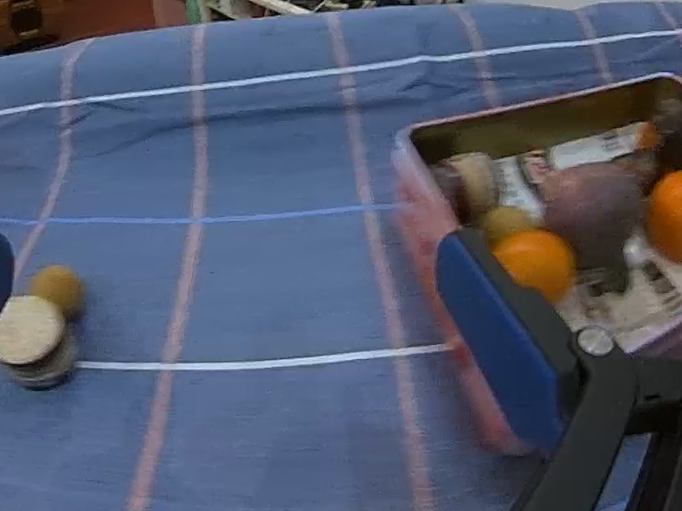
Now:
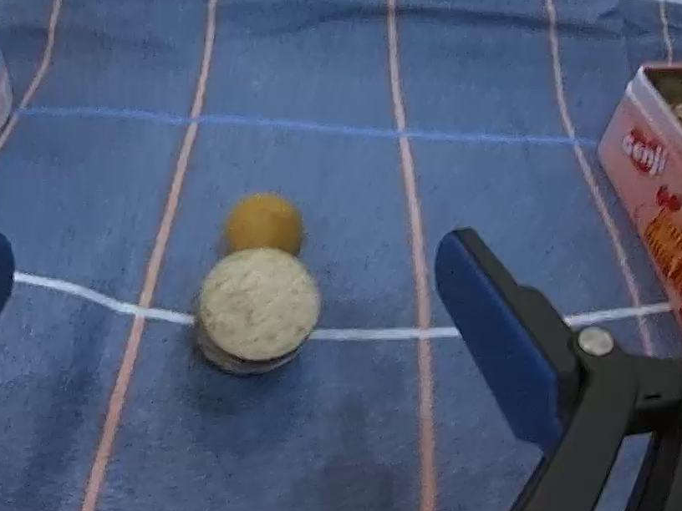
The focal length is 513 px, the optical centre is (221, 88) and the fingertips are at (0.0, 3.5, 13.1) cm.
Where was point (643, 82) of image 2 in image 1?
[403, 143]
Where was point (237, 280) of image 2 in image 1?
[10, 315]
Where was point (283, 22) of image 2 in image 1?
[118, 141]
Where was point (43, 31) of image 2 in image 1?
out of view
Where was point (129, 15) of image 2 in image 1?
[8, 147]
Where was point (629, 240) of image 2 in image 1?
[406, 289]
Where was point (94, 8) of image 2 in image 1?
out of view
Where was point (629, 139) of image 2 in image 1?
[401, 197]
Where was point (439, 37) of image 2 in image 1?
[244, 135]
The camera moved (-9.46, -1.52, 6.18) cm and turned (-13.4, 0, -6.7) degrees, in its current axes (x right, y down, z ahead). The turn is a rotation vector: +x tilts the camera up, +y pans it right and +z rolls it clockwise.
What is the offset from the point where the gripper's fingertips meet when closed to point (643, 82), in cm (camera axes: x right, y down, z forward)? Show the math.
Match in image 1: (403, 143)
Lens distortion: too large to triangulate
Estimated depth ~ 15.9 cm
Right of the camera ~ 17.6 cm
Down from the camera ~ -0.3 cm
From the fingertips = (right, down, depth) - fingertips = (17.6, -0.3, 15.9) - (0.0, 3.5, 13.1) = (17.6, -3.8, 2.8) cm
If I closed now, would that point be between the fingertips? no
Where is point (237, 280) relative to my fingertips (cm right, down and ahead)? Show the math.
Match in image 1: (10, 315)
Lens distortion: too large to triangulate
Estimated depth ~ 12.9 cm
Right of the camera ~ 0.4 cm
Down from the camera ~ 5.1 cm
From the fingertips = (right, down, depth) - fingertips = (0.4, 5.1, 12.9) - (0.0, 3.5, 13.1) = (0.4, 1.6, -0.2) cm
If I closed now, would that point be between the fingertips? maybe
